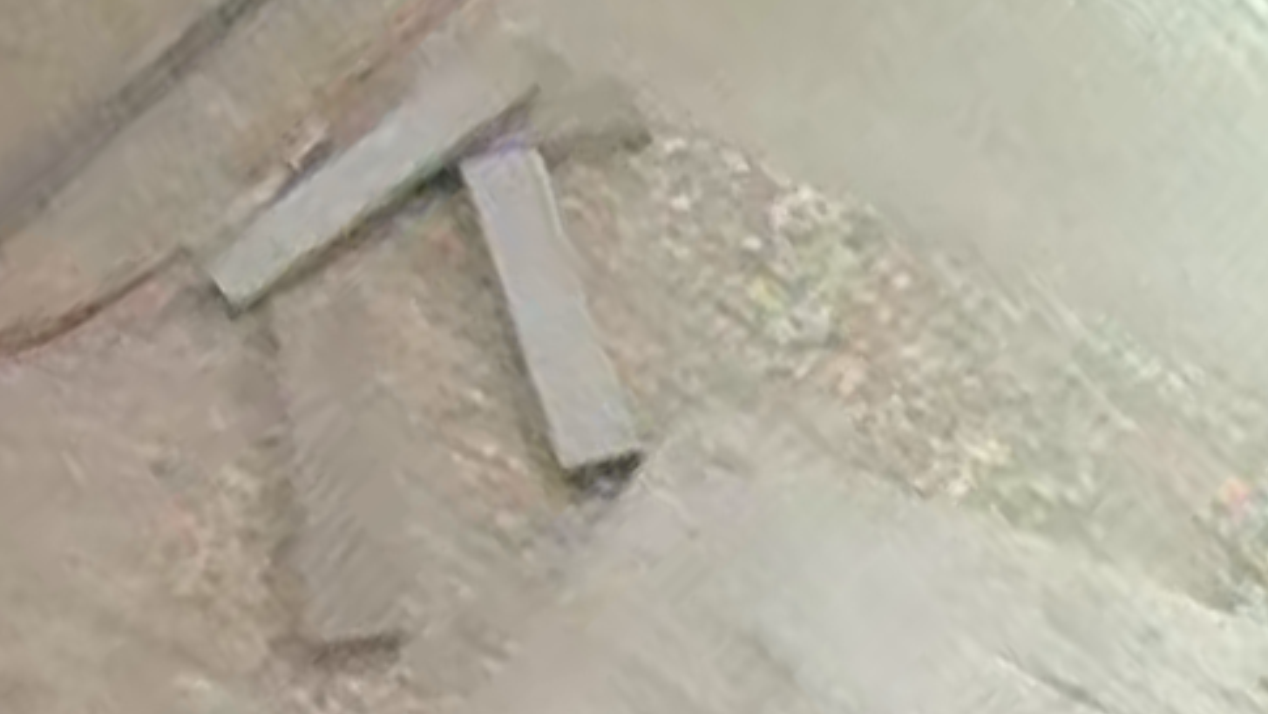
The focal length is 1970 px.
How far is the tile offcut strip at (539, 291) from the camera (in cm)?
70.8
